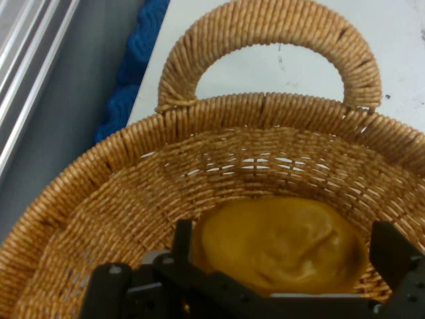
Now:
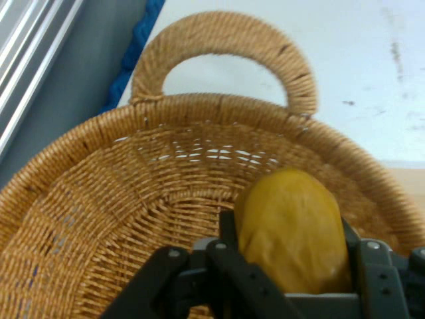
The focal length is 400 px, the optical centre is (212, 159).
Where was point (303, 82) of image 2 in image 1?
[367, 69]
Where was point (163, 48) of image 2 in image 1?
[198, 43]
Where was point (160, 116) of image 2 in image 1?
[193, 124]
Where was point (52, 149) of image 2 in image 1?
[71, 173]
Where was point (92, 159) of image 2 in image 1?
[115, 181]
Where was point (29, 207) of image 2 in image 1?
[46, 245]
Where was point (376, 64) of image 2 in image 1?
[409, 53]
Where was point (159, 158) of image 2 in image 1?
[188, 174]
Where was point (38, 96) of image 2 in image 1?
[32, 119]
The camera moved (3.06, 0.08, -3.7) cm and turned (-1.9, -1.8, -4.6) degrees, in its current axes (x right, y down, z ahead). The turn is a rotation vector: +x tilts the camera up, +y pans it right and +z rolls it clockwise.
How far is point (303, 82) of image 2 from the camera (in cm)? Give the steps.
Same point in image 1: (367, 69)
Lens distortion: small
With the camera's turn undone = (367, 69) rotated by (1.9, 1.8, 4.6) degrees = (390, 67)
Shift in x = 390 - 303 = 87 px
Pixels from centre = 390 - 212 = 178 px
Depth = (focal length * move right - pixels from centre * move ahead) / shift = (400 * 3.06 - 178 * (-3.7)) / 87 = (1224 - (-658.6)) / 87 = 1882.6 / 87 = 21.6 cm
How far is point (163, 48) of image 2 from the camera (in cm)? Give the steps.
Same point in image 1: (198, 43)
Lens distortion: small
With the camera's turn undone = (198, 43) rotated by (1.9, 1.8, 4.6) degrees = (220, 28)
Shift in x = 220 - 163 = 57 px
Pixels from centre = 220 - 212 = 8 px
Depth = (focal length * move right - pixels from centre * move ahead) / shift = (400 * 3.06 - 8 * (-3.7)) / 57 = (1224 - (-29.6)) / 57 = 1253.6 / 57 = 22.0 cm
